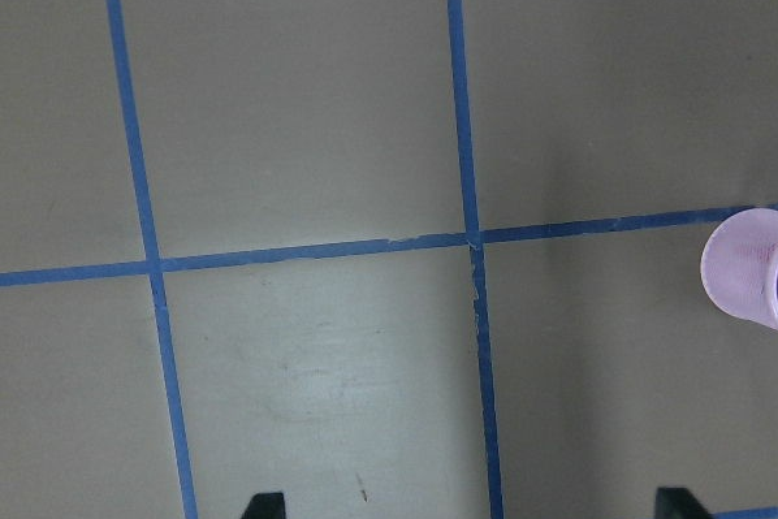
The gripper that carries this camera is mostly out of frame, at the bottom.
Q1. Relative move from jaws to the pink cup (cm)?
A1. Right: 19.4 centimetres, up: 5.3 centimetres, forward: 23.6 centimetres.

